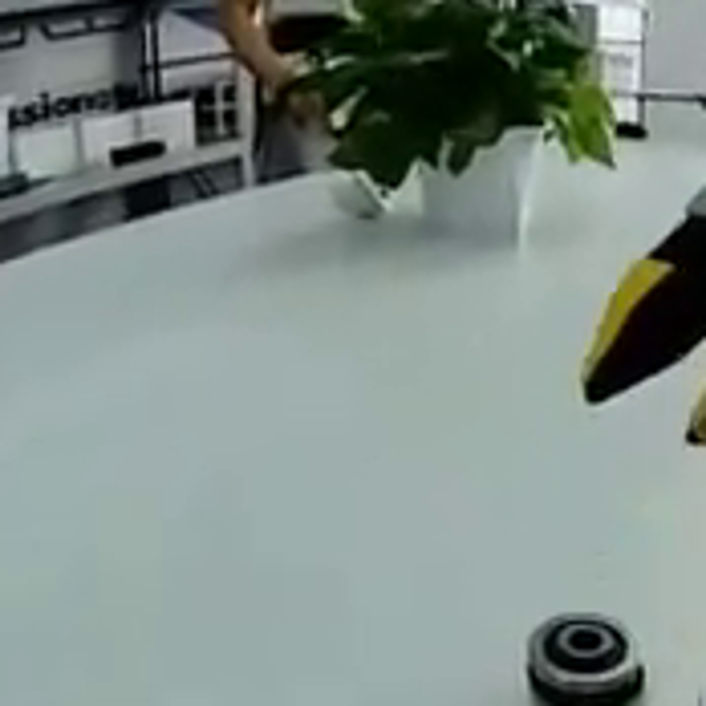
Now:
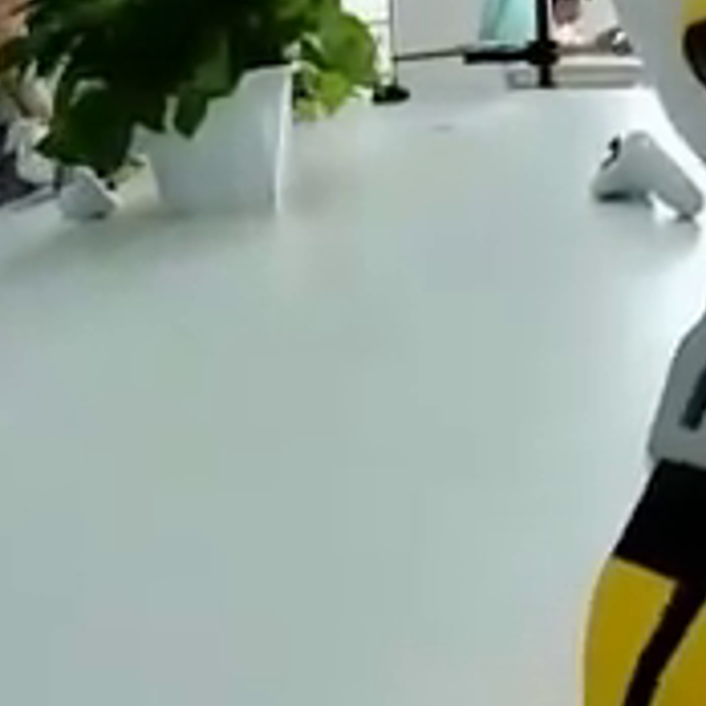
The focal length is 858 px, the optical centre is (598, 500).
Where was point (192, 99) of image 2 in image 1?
[462, 144]
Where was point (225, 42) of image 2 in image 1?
[493, 103]
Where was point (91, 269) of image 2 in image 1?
[360, 261]
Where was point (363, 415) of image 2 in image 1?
[559, 417]
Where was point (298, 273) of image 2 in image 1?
[530, 305]
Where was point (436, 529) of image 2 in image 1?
[588, 488]
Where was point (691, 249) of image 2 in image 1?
out of view
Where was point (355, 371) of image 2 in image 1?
[559, 387]
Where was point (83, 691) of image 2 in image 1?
[377, 533]
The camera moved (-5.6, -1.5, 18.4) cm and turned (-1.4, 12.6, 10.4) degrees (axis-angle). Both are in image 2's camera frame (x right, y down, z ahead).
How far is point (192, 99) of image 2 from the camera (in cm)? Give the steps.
In image 1: (462, 144)
Lens distortion: too large to triangulate
Depth by eye ≈ 61.1 cm
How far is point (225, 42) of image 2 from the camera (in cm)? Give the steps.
In image 1: (493, 103)
Lens distortion: too large to triangulate
Depth by eye ≈ 58.5 cm
